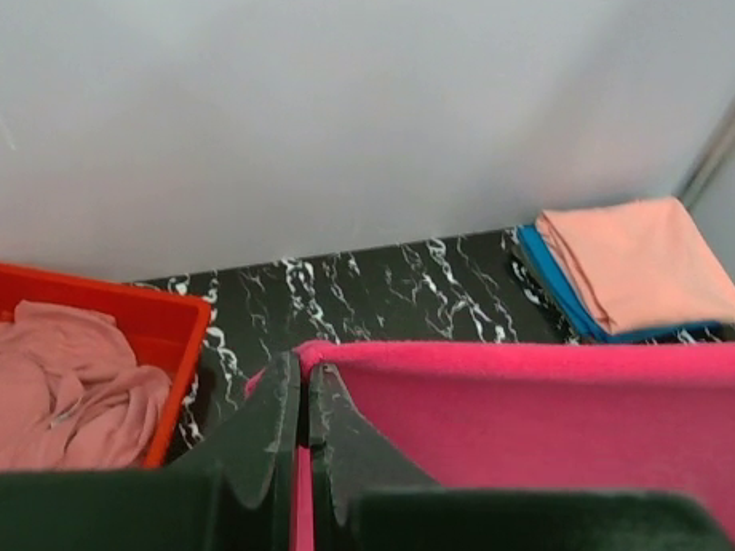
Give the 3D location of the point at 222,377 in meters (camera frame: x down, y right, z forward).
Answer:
(0.123, -0.174, 0.735)

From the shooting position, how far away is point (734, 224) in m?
0.987

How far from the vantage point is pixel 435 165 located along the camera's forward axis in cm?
84.0

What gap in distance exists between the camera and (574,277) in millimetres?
865

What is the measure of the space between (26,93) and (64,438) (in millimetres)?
336

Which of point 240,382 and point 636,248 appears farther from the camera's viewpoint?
point 636,248

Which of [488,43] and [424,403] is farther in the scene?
[488,43]

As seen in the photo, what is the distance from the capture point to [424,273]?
2.945 feet

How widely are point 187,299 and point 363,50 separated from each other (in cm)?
34.0

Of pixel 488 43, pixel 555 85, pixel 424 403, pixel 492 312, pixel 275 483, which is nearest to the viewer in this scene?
pixel 275 483

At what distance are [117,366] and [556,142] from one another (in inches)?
25.48

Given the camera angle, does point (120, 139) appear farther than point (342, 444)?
Yes

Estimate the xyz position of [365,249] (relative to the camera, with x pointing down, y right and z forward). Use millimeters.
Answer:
(-37, -5, 915)

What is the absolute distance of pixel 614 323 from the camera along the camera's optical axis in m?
0.804

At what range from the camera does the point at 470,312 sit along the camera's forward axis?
2.826 ft

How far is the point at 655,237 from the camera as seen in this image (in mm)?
925

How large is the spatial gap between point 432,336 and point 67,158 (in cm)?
48.8

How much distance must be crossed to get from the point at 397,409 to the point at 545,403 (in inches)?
1.58

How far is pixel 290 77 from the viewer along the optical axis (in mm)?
669

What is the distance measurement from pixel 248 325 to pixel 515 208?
1.448 feet

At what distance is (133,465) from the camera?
568 millimetres

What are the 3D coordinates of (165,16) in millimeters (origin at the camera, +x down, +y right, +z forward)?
(-244, -191, 576)

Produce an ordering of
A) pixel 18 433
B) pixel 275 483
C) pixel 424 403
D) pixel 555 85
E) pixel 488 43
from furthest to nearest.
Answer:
pixel 555 85, pixel 488 43, pixel 18 433, pixel 424 403, pixel 275 483
